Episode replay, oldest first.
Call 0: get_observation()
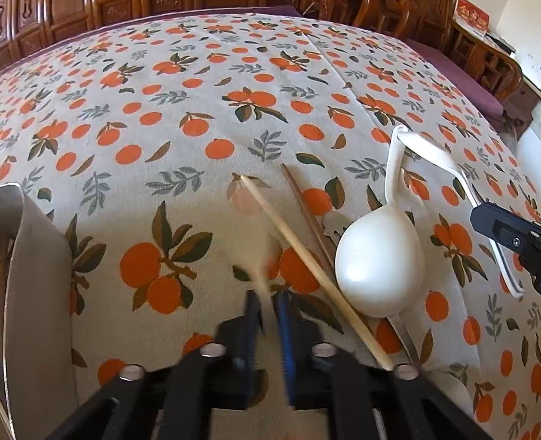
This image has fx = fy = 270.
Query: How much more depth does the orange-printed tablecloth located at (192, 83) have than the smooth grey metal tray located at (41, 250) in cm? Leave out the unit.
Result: 14.3
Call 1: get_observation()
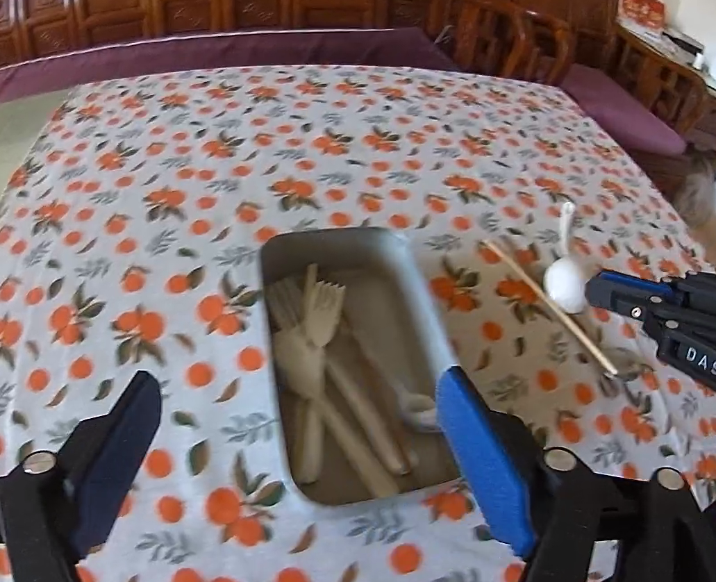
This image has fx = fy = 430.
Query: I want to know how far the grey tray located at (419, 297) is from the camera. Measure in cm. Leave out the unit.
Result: 33.3
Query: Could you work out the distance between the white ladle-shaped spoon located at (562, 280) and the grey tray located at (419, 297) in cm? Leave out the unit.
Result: 16.4
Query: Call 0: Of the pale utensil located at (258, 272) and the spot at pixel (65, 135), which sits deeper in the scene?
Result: spot at pixel (65, 135)
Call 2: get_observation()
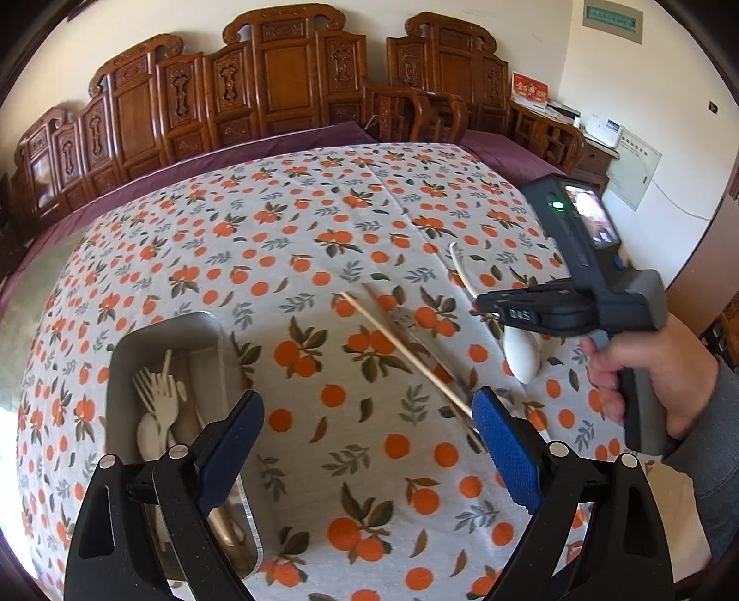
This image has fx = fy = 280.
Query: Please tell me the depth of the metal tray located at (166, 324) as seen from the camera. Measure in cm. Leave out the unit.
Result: 20.7
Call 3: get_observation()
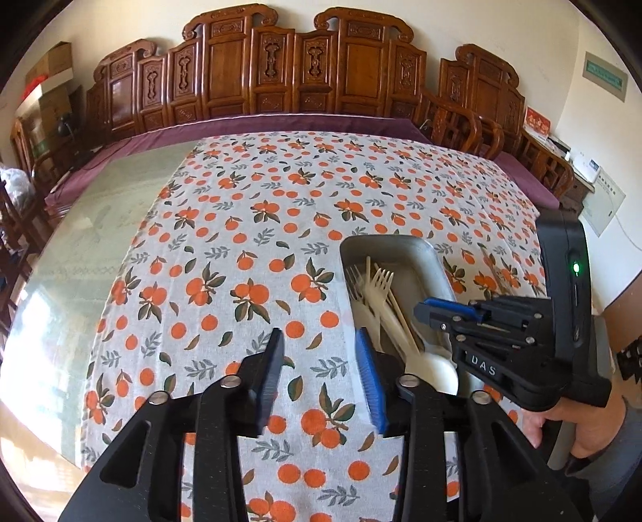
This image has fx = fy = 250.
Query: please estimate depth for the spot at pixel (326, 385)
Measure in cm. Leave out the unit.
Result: 23.3
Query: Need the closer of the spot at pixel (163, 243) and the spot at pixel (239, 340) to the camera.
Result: spot at pixel (239, 340)
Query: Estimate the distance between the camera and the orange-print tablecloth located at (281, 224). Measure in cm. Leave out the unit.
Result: 37.0
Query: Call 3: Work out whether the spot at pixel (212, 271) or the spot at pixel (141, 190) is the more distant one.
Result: spot at pixel (141, 190)
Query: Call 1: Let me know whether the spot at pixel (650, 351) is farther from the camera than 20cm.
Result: yes
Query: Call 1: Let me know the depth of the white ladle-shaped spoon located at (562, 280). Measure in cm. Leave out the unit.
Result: 38.8
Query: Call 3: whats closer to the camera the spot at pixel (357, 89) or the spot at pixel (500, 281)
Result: spot at pixel (500, 281)
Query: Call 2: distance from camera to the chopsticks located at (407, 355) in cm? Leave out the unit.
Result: 25.2
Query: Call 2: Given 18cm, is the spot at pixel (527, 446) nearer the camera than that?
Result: yes
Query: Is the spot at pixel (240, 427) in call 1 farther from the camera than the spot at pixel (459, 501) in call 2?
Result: yes
